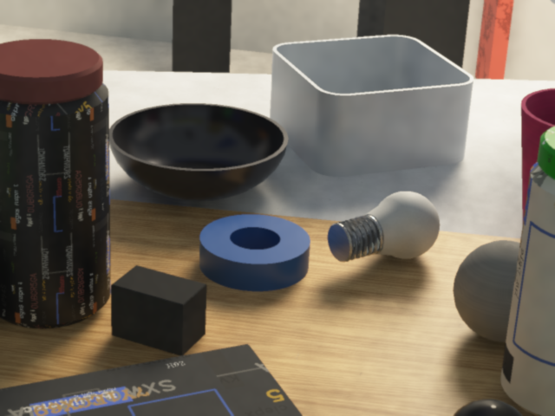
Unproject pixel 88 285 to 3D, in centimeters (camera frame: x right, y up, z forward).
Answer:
(-10.7, -4.4, 72.6)

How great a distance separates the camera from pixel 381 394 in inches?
26.97

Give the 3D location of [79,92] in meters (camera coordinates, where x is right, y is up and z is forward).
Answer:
(-0.105, 0.061, 0.677)

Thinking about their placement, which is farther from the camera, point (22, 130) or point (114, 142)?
point (114, 142)

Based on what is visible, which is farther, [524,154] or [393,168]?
[393,168]

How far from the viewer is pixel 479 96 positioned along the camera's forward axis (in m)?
1.12

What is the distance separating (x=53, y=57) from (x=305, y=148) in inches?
12.14

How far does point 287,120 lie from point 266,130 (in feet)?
0.19

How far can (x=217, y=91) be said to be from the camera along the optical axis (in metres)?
1.10

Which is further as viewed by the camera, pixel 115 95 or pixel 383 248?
pixel 115 95

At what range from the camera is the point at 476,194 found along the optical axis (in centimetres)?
93.1

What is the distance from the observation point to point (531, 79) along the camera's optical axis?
3.89 m

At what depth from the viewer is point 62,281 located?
0.71m

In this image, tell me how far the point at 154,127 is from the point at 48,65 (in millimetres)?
270

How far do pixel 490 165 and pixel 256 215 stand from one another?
0.23 m

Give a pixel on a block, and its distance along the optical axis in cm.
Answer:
(158,309), 70.4 cm

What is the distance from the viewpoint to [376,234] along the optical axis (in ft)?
2.62

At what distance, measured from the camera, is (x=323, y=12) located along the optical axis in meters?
3.93
